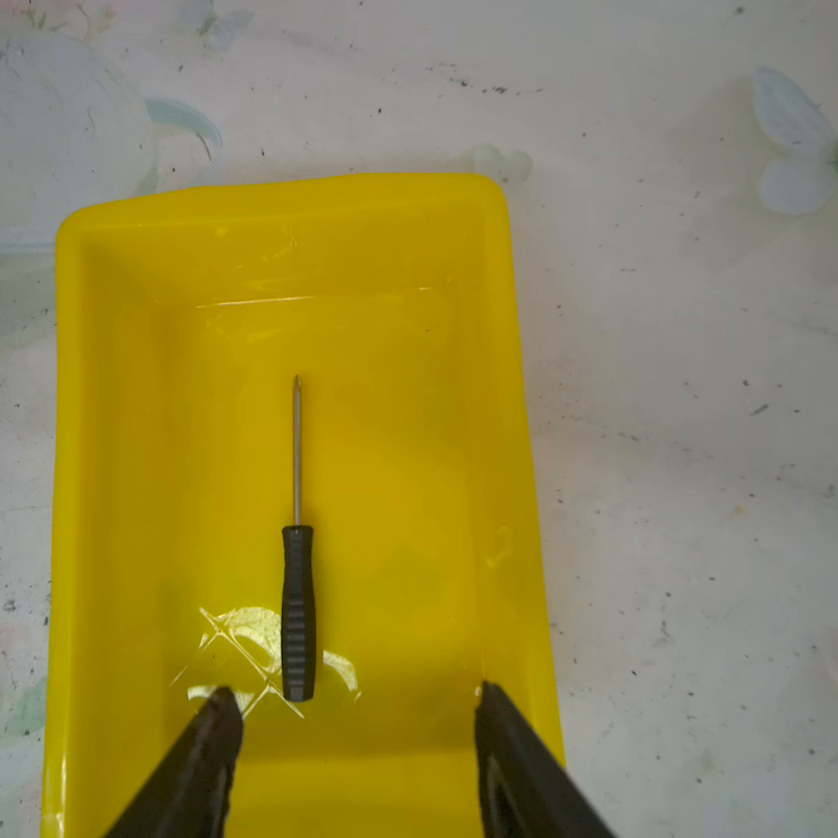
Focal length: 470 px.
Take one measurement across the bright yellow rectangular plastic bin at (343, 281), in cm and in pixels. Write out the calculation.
Physical size ≈ 17.0 cm
Opposite edges: (54, 506), (535, 506)
Size in pixels = 535 - 54 = 481 px
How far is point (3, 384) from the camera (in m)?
0.249
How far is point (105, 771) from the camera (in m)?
0.177
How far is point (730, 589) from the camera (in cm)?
22.7
